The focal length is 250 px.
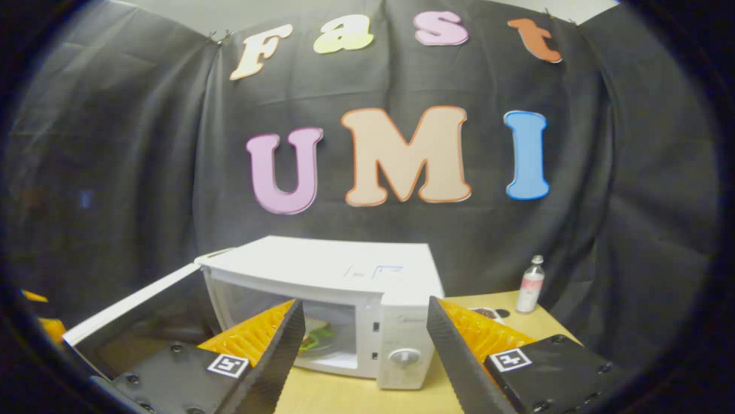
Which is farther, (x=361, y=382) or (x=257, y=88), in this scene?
(x=257, y=88)

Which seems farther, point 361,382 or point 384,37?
point 384,37

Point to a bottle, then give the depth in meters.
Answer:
(530, 284), 0.540 meters

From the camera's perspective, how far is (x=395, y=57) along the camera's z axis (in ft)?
2.14

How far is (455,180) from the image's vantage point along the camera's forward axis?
2.176 feet

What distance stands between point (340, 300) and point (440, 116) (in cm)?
62.0

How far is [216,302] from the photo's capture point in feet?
1.18

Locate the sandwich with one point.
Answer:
(320, 337)

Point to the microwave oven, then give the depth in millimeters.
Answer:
(361,302), 316 millimeters

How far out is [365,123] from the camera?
688 mm

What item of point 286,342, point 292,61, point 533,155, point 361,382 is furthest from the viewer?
point 292,61

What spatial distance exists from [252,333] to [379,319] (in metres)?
0.26

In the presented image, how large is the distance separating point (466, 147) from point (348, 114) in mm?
375

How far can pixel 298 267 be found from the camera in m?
0.39

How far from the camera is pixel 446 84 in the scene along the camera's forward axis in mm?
638

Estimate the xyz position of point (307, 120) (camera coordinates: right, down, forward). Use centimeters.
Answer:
(-19.3, -31.6, 71.3)

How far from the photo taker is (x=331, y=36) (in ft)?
2.21

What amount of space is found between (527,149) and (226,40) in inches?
56.25

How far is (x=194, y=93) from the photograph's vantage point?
0.73 meters

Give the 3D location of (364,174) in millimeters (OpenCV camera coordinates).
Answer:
(-9, -109, 704)
